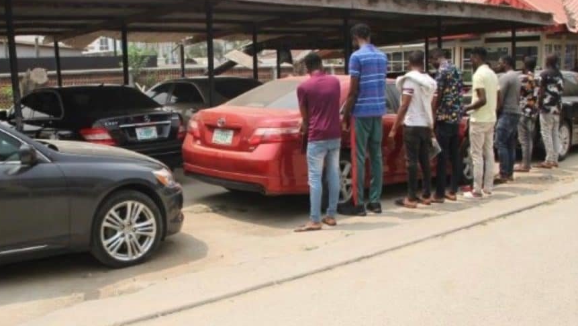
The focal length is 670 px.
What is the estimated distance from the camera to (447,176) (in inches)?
370

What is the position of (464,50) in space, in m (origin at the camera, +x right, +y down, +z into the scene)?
(5.90, -3.76, 22.56)

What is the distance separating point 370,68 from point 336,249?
2114 millimetres

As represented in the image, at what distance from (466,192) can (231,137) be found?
3.38 metres

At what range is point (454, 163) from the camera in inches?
336

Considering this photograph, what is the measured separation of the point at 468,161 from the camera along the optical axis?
957cm

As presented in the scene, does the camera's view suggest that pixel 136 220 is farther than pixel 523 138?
No

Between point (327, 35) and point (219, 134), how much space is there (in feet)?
38.5

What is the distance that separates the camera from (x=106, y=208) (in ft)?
18.8

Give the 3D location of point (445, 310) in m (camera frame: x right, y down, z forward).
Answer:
(1.08, 1.02, 4.65)

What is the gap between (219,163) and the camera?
7.61 meters

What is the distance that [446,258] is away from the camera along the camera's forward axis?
5938mm

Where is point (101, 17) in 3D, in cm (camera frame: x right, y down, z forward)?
(-358, -276, 1271)

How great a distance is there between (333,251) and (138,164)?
76.2 inches

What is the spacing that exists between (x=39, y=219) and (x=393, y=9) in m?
8.22

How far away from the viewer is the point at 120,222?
19.1 feet

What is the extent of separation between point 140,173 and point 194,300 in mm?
1529

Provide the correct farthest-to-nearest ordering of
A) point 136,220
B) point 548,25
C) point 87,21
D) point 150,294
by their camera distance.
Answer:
point 548,25 → point 87,21 → point 136,220 → point 150,294

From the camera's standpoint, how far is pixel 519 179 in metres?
10.1

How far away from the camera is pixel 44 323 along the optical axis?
4.47 m

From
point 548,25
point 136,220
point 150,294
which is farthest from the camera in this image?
point 548,25

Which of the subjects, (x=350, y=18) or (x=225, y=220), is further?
(x=350, y=18)

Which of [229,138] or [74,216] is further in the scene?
[229,138]
